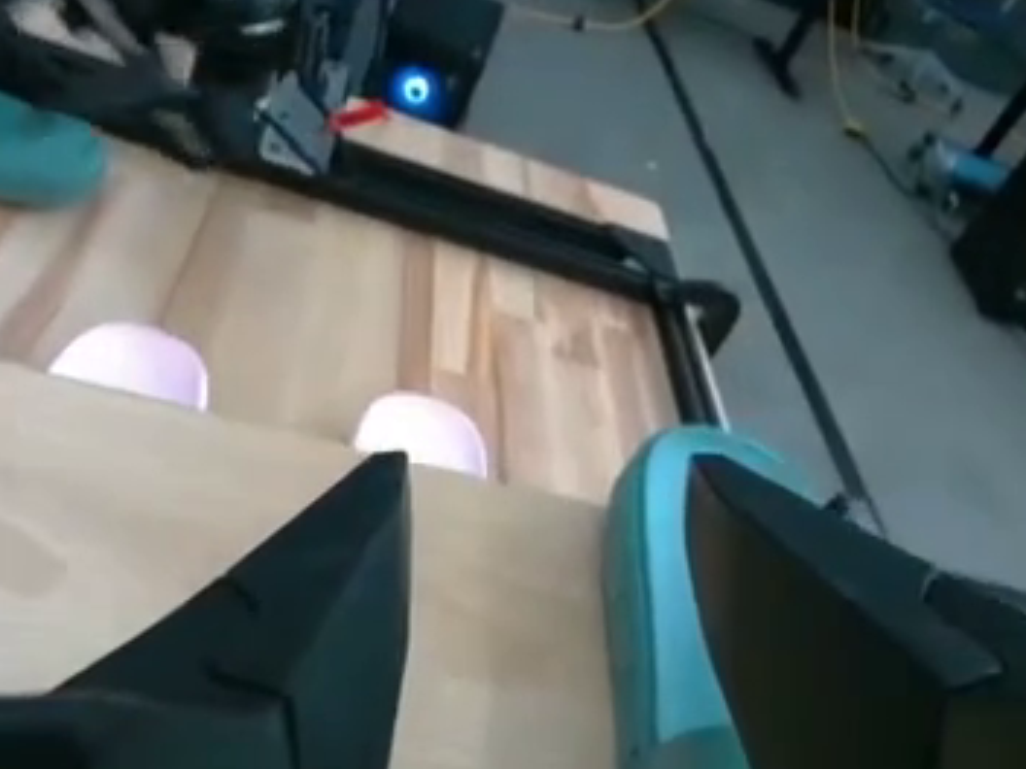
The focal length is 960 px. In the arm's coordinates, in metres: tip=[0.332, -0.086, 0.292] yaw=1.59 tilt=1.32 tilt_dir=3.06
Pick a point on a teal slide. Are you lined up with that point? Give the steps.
Teal slide: pixel (660, 656)
Going straight down, the gripper lands: below the picture
Offset right in the picture ≈ 0.085 m
Offset up in the picture ≈ 0.076 m
Picture right, in the arm's axes = (cos(yaw), sin(yaw)) = (cos(1.59), sin(1.59)) = (-0.019, 1.000)
Picture up, in the arm's axes = (-sin(yaw), cos(yaw)) = (-1.000, -0.019)
Move = offset right × picture right + offset up × picture up = 0.085 × (-0.019, 1.000) + 0.076 × (-1.000, -0.019) = (-0.078, 0.084) m
New position = tip + move = (0.332, -0.086) + (-0.078, 0.084) = (0.254, -0.002) m
Distance to move = √((-0.078)² + 0.084²) = 0.115 m
Lined up (within 0.02 m)? 0.115 ≥ 0.02, so no
